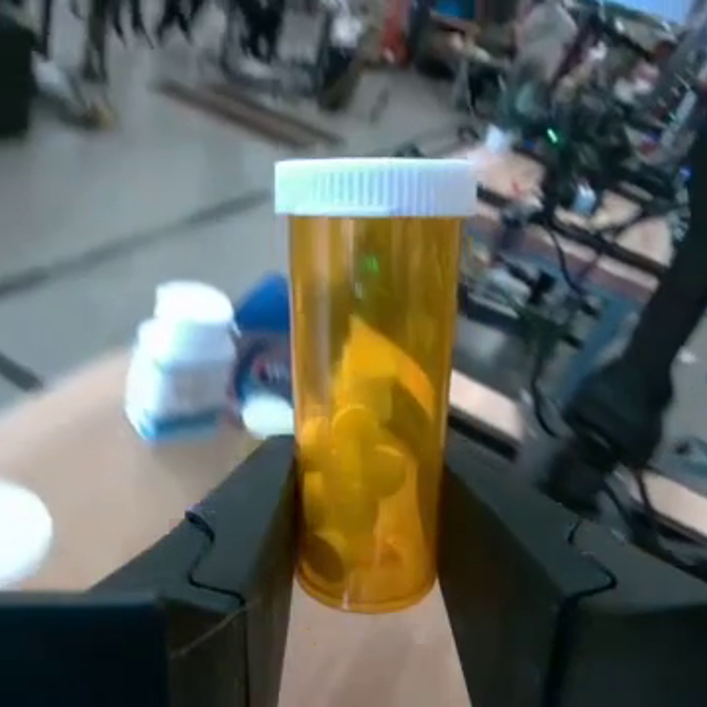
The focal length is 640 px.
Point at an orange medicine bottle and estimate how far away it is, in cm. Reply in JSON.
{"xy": [378, 213], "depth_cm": 8.3}
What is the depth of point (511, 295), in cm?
267.4
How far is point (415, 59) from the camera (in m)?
6.16
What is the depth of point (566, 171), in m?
1.52
